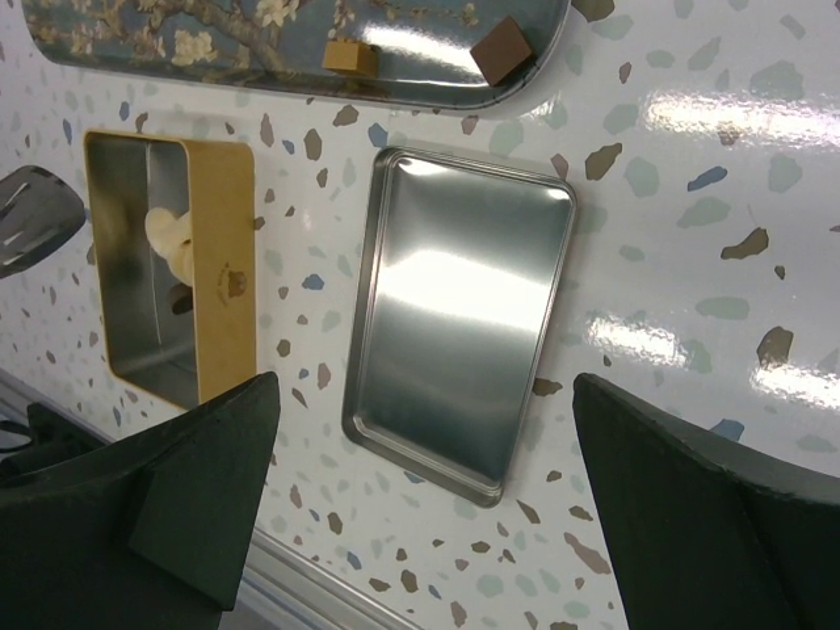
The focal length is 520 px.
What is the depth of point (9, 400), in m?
0.642
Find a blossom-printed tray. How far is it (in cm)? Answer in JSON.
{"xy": [267, 45], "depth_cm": 31.7}
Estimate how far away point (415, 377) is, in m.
0.324
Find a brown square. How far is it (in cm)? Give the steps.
Position in the image: (503, 51)
Endpoints: (480, 69), (521, 34)
Span in the image = sqrt((521 - 480)**2 + (69 - 34)**2) = 54 px
Physical span ~ 2.3 cm
Depth = focal length * physical span / span in the image = 520 * 2.3 / 54 = 22.1 cm
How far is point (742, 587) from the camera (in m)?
0.069
